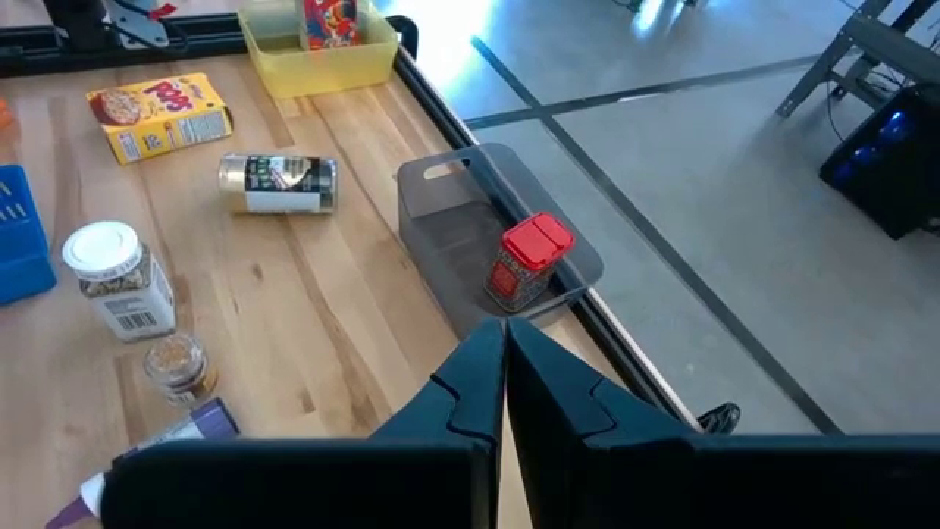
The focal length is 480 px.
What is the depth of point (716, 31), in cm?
310.9
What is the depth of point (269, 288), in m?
0.46
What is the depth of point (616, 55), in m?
2.67
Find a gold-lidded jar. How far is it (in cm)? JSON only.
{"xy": [178, 368], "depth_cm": 34.5}
